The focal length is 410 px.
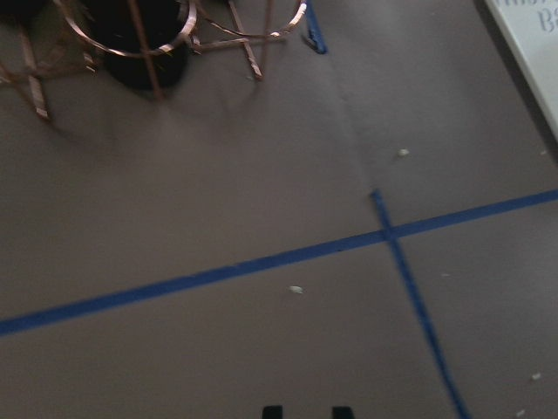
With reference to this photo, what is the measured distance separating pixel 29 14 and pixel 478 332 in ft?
1.459

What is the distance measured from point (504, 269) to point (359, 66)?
8.72 inches

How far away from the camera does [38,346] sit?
263 mm

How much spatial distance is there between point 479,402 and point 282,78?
309mm

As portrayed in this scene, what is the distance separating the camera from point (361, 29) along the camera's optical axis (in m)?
0.395

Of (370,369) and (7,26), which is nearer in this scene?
(370,369)

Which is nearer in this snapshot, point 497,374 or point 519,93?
point 497,374

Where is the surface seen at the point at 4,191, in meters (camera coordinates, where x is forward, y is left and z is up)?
(0.287, 0.195, 0.014)

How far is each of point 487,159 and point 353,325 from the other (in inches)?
7.98

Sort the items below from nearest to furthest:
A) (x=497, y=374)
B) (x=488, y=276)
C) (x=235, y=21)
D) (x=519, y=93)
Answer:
(x=497, y=374)
(x=488, y=276)
(x=235, y=21)
(x=519, y=93)

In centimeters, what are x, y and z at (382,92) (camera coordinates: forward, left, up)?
(37.6, -9.5, 11.0)

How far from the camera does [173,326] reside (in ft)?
0.931

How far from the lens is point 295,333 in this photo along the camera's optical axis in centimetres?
29.9

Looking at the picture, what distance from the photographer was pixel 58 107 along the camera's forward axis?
1.028 ft

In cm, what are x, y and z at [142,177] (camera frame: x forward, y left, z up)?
(31.0, 10.5, 2.6)

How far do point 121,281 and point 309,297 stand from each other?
137mm

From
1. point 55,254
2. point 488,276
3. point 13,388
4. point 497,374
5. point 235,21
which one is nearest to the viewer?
point 13,388

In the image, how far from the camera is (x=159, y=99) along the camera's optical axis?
0.333 metres

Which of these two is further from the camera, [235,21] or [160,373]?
[235,21]

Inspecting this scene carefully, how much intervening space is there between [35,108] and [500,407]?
1.391ft

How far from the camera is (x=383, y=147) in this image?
36.0 cm

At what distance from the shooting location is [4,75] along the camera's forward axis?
31.0 cm

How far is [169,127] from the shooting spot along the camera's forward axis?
32.6 cm
